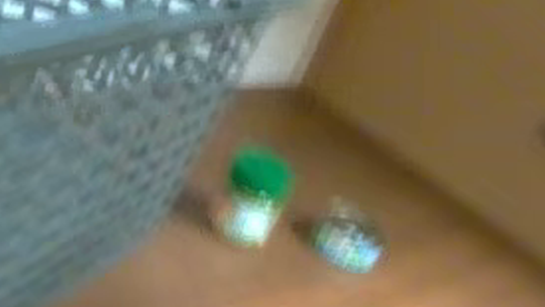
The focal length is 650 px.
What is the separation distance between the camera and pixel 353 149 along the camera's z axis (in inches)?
41.53

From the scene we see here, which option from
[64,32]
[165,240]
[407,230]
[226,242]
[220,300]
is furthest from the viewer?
[407,230]

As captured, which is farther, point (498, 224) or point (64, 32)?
point (498, 224)

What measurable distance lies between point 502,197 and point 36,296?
2.481 ft

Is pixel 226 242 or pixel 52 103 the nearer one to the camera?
pixel 52 103

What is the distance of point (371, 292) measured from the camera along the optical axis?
0.712 meters

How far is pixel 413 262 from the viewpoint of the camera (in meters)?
0.810

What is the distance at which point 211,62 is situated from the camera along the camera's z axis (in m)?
0.421

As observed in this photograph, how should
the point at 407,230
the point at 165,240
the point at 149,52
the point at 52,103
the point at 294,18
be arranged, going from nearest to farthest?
1. the point at 52,103
2. the point at 149,52
3. the point at 165,240
4. the point at 407,230
5. the point at 294,18

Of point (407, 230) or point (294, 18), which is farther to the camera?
point (294, 18)

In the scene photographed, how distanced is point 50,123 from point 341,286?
46.1 cm

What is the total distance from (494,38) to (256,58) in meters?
0.363

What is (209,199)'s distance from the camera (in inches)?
29.10

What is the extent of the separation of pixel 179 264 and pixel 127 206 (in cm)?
15.7

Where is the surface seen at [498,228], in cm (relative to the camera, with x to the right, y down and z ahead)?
(33.8, 11.6, 100.5)

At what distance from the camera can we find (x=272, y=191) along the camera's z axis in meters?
0.654

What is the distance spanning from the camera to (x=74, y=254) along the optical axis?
1.457 feet

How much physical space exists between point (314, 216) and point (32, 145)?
0.537m

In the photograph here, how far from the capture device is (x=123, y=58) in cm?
32.1

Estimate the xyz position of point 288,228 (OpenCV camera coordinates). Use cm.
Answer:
(1.7, 8.9, 75.5)

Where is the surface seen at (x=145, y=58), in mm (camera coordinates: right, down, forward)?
(-68, -50, 342)

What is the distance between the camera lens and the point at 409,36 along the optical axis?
107.8 cm

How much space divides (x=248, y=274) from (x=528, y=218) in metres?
0.513
